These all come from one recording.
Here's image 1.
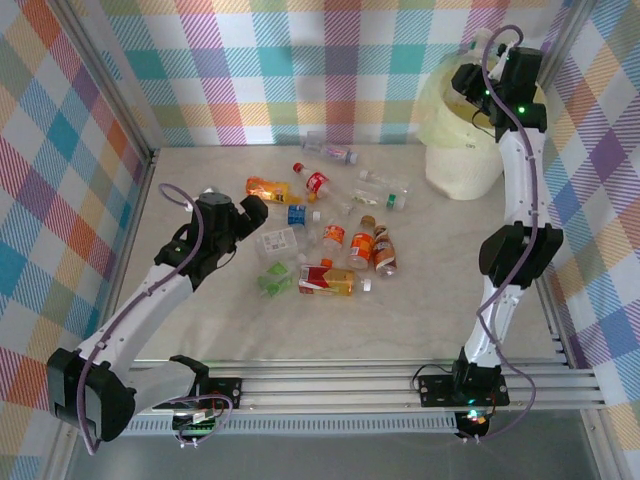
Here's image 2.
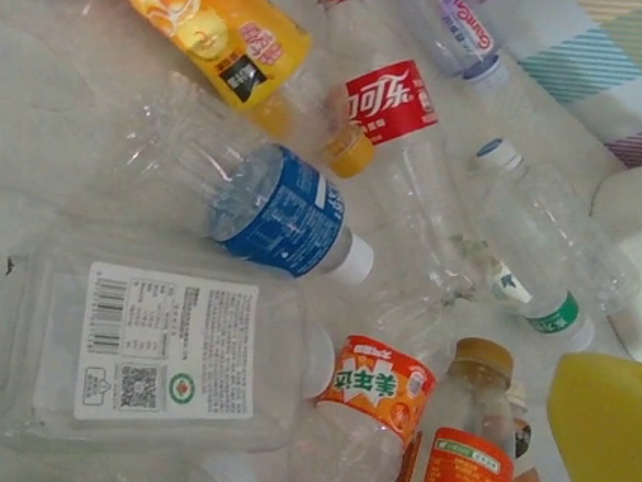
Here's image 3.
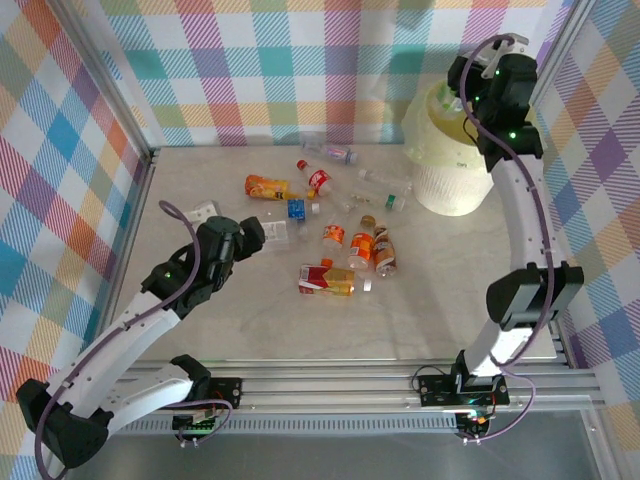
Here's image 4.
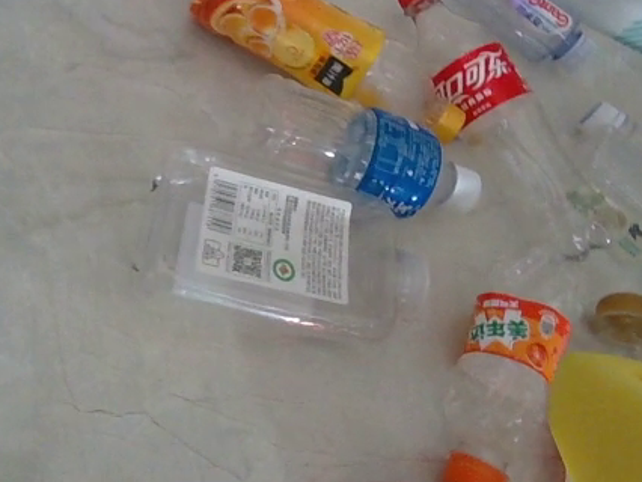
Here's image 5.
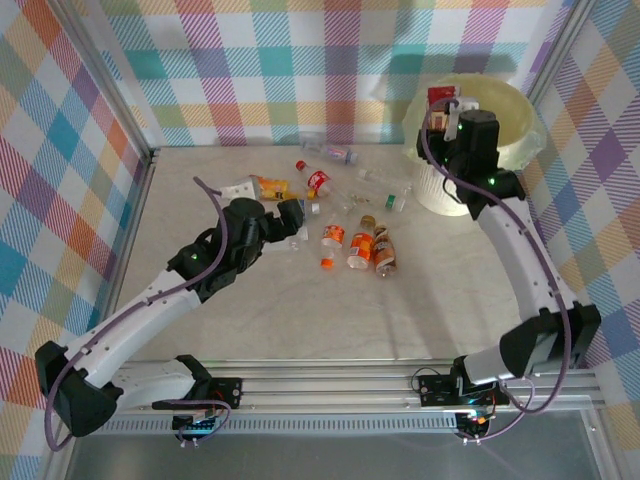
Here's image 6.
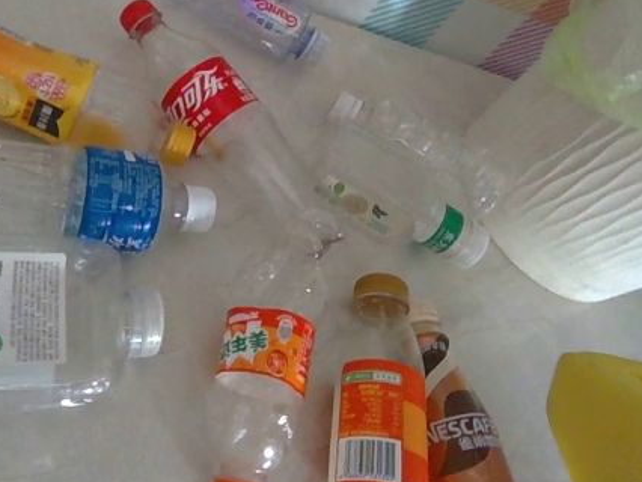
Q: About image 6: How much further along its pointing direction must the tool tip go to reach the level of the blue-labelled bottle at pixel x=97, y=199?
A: about 22.8 centimetres
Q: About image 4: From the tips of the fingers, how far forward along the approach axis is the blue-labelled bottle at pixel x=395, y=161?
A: about 24.8 centimetres
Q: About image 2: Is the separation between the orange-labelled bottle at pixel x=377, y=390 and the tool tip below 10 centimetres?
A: no
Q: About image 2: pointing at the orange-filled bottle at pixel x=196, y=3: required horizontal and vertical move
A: 2.7 centimetres to the left and 1.1 centimetres up
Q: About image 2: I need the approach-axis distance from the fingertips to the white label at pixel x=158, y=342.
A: about 12.4 centimetres
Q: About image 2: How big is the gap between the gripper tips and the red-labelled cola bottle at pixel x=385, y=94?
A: about 30.9 centimetres
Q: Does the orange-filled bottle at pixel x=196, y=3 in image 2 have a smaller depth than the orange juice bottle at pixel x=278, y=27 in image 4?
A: yes
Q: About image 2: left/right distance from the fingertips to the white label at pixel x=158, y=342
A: 3.8 centimetres to the left
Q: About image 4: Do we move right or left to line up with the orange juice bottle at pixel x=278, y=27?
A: right
